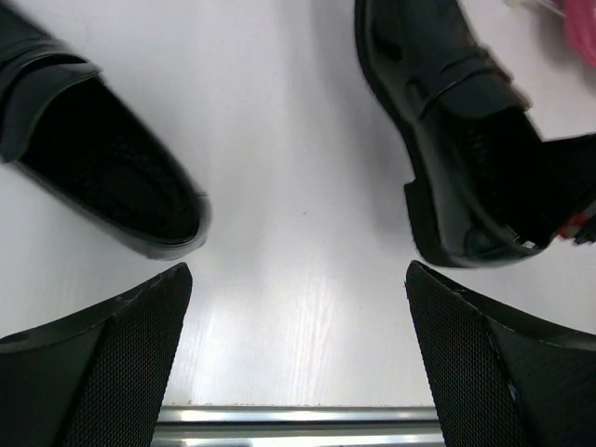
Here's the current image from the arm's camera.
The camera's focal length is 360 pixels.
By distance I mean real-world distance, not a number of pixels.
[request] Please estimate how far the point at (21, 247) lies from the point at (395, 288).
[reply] approx 343 mm
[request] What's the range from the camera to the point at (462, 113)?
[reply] It's about 245 mm away.
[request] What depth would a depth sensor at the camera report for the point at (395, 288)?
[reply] I'd estimate 394 mm.
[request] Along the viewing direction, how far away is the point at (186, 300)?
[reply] 145 mm, roughly.
